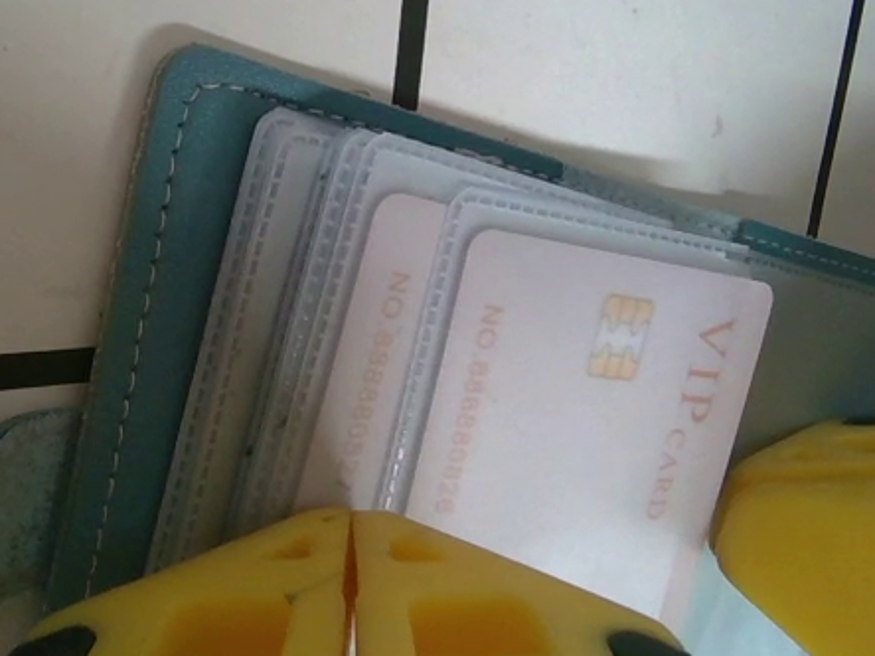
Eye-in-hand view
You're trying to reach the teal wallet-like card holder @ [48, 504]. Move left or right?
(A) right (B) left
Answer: (B) left
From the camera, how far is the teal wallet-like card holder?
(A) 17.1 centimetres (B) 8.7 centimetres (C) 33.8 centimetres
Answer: (B) 8.7 centimetres
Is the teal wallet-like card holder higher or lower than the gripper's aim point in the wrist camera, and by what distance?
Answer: up 0.9 centimetres
